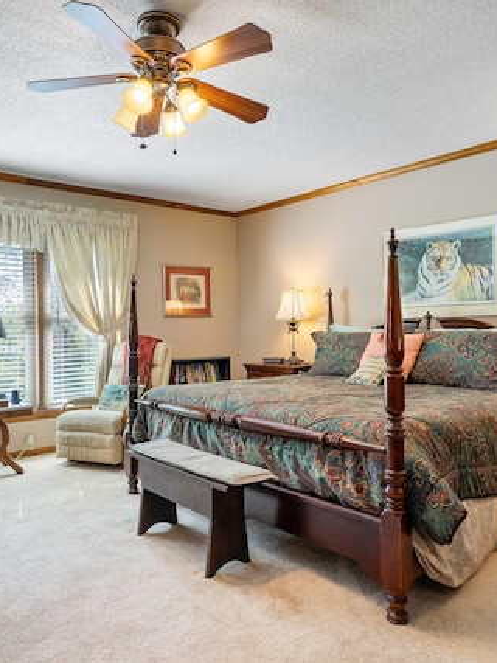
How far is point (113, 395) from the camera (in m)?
4.766
